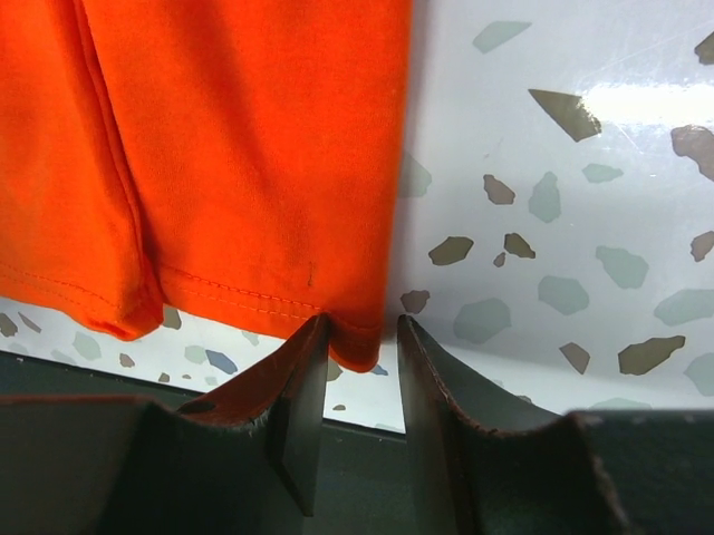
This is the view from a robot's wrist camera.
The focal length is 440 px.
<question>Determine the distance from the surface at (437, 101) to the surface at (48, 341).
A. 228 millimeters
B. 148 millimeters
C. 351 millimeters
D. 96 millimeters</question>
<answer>A</answer>
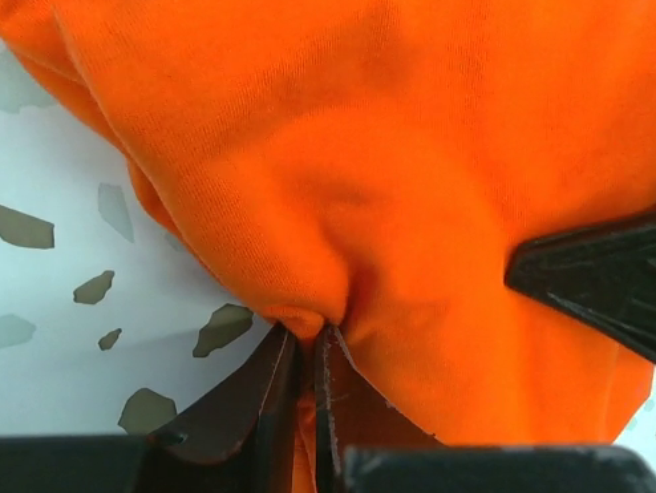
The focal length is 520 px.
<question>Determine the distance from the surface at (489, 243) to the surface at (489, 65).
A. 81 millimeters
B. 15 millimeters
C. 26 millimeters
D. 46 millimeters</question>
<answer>D</answer>
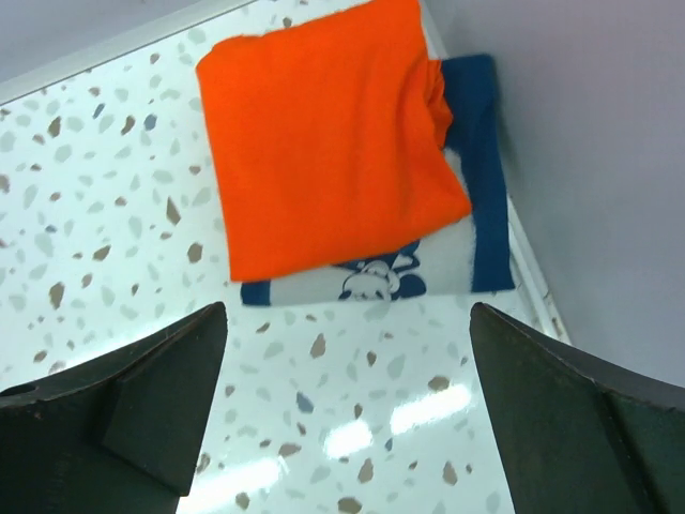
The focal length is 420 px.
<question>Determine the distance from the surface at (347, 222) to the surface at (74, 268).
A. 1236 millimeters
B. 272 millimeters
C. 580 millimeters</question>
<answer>B</answer>
